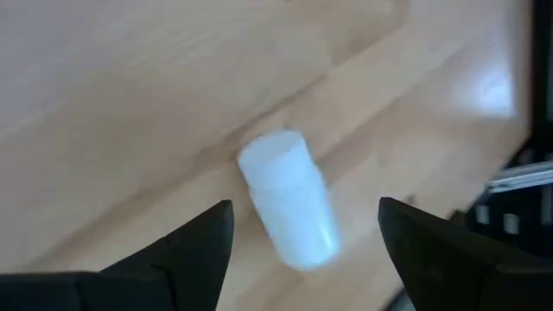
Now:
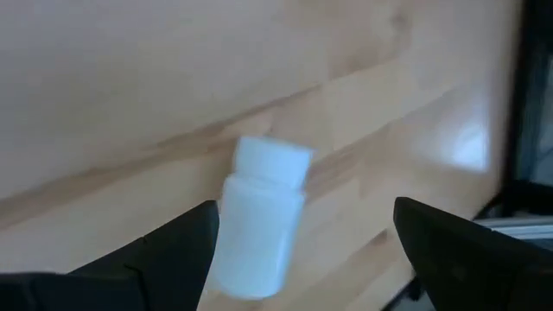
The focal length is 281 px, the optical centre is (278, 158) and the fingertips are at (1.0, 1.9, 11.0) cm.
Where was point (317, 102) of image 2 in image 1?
[324, 90]
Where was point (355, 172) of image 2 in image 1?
[373, 145]
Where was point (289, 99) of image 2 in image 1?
[298, 94]
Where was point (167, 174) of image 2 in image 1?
[202, 182]
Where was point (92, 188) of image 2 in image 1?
[146, 206]
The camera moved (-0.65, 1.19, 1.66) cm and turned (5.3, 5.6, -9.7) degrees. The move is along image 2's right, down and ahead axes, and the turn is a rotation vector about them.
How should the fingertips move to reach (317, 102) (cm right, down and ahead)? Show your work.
Match in image 1: (324, 90)
Lens distortion: small
With the camera's turn undone = (324, 90) rotated by (-5.3, -5.6, 9.7) degrees = (304, 124)
Shift in y = 124 − 102 = 22 px
Pixels from centre = 124 − 158 = -34 px
Depth = (focal length × move down − pixels from centre × move ahead) / shift = (281 × 1.19 − (-34) × 1.66) / 22 = (334.39 − (-56.44)) / 22 = 390.83 / 22 = 17.8 cm
Right of the camera = (x − centre x) × depth / focal length = (317 − 278) × 17.8 / 281 = 2.5 cm
Down from the camera = (y − centre y) × depth / focal length = (102 − 158) × 17.8 / 281 = -3.5 cm
Offset = (right, down, depth) − fingertips = (2.5, -3.5, 17.8) − (1.0, 1.9, 11.0) = (1.5, -5.4, 6.8) cm
If I closed now, would that point be between the fingertips? no
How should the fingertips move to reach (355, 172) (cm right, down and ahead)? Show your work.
Match in image 1: (373, 145)
Lens distortion: small
With the camera's turn undone = (373, 145) rotated by (-5.3, -5.6, 9.7) degrees = (342, 184)
Shift in x = 342 − 355 = -13 px
Pixels from centre = 342 − 278 = 64 px
Depth = (focal length × move right − pixels from centre × move ahead) / shift = (281 × (-0.65) − 64 × 1.66) / (-13) = (-182.65 − 106.24) / (-13) = -288.89 / (-13) = 22.2 cm
Right of the camera = (x − centre x) × depth / focal length = (355 − 278) × 22.2 / 281 = 6.1 cm
Down from the camera = (y − centre y) × depth / focal length = (172 − 158) × 22.2 / 281 = 1.1 cm
Offset = (right, down, depth) − fingertips = (6.1, 1.1, 22.2) − (1.0, 1.9, 11.0) = (5.1, -0.8, 11.2) cm
If I closed now, would that point be between the fingertips? no
